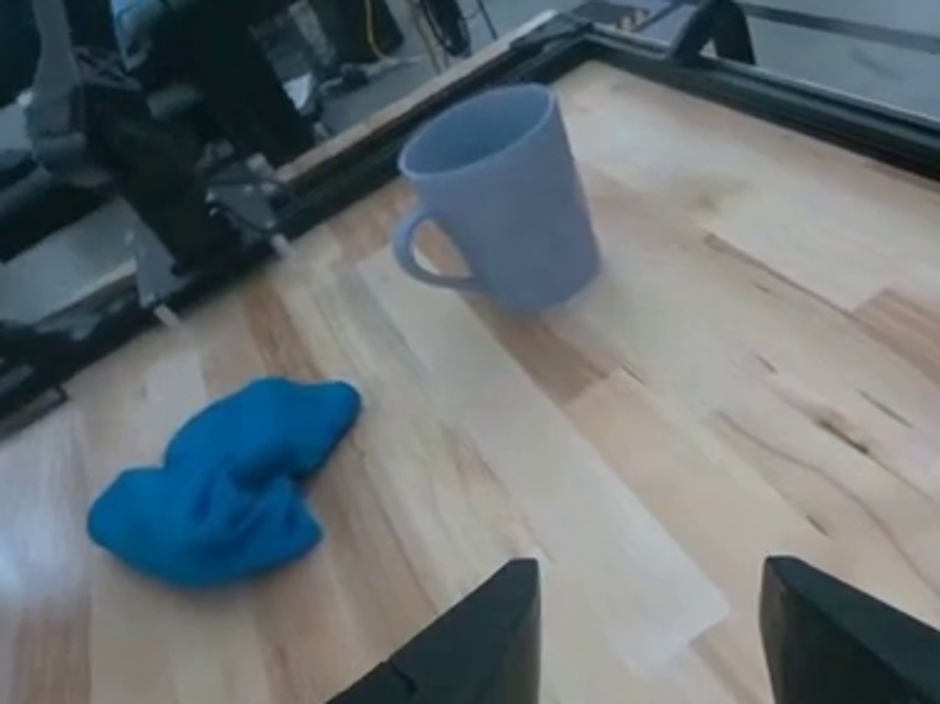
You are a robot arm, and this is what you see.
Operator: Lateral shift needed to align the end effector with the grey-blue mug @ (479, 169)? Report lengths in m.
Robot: left: 0.057 m
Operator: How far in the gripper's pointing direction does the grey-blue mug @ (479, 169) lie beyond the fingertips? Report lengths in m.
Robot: 0.317 m
